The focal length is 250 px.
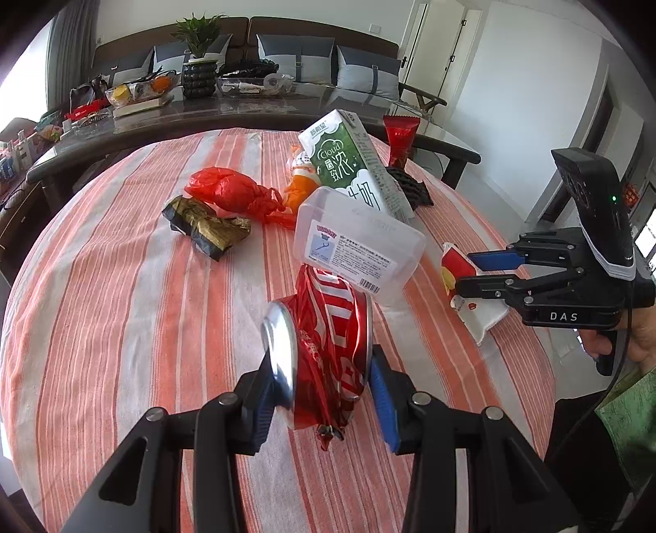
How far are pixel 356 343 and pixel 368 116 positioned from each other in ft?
2.12

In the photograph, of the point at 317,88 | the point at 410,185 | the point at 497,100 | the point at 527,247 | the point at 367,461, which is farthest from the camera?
the point at 497,100

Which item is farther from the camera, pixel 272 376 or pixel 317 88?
pixel 317 88

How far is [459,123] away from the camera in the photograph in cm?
207.1

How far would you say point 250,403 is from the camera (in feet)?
0.24

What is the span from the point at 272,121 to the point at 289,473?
53.2cm

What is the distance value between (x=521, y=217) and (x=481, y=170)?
65.3 centimetres

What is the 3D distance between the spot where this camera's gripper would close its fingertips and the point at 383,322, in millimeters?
68

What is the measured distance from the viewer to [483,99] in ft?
5.46

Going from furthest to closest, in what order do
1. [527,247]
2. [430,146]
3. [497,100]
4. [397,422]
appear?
1. [497,100]
2. [430,146]
3. [527,247]
4. [397,422]

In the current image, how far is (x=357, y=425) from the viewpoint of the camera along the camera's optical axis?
0.13 metres

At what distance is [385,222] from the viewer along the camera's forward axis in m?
0.16

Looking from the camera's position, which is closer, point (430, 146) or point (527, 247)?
point (527, 247)

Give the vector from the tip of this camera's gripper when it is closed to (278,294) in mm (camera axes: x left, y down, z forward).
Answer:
(32, -26, 49)

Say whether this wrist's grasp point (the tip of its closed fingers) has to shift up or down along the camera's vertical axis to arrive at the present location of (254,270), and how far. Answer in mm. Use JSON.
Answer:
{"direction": "up", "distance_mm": 45}

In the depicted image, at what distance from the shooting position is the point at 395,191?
205mm

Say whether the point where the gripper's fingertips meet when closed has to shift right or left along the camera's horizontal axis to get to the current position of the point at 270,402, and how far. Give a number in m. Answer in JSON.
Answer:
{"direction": "left", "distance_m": 0.020}

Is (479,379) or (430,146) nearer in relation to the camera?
(479,379)

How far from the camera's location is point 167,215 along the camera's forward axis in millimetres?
173

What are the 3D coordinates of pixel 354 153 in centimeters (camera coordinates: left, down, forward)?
(-2.4, -10.3, 18.0)

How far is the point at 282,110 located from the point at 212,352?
52.1 centimetres

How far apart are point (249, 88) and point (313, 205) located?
600 millimetres

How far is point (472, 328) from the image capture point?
183 mm

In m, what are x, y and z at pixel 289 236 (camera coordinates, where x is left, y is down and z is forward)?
(0.030, -0.041, 0.219)

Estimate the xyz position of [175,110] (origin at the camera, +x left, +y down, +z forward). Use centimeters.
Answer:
(35.2, -41.3, 41.6)

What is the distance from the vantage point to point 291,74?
1.31 metres

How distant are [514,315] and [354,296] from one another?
0.724 ft
